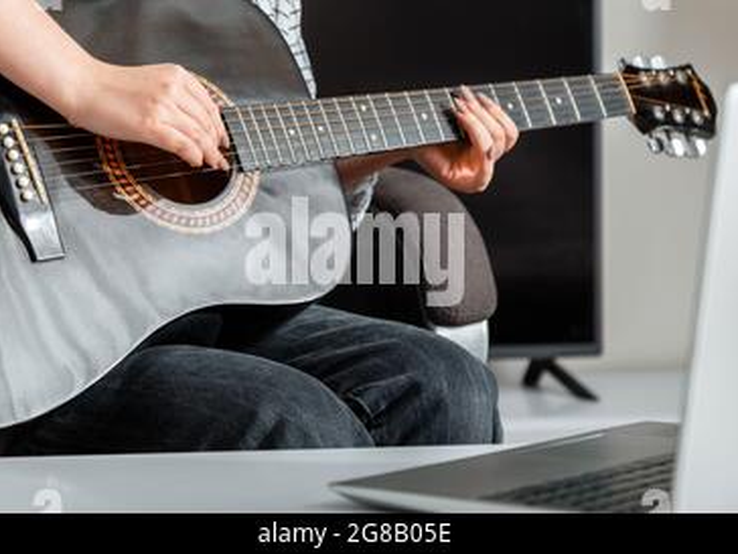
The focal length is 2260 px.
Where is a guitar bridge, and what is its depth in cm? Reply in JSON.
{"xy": [21, 185], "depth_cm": 213.8}
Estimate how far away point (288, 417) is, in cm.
212.7
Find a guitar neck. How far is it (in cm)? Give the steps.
Pixel: (406, 118)
Edges: (232, 139), (625, 94)
Size in the image = sqrt((625 - 232)**2 + (139 - 94)**2) = 396 px
Actual size ~ 41.2 cm
Depth = focal length * actual size / size in the image = 2260 * 41.2 / 396 = 235.1 cm
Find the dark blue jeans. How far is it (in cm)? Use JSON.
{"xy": [274, 388], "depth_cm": 214.7}
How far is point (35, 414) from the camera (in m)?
2.12
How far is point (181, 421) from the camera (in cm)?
214.2
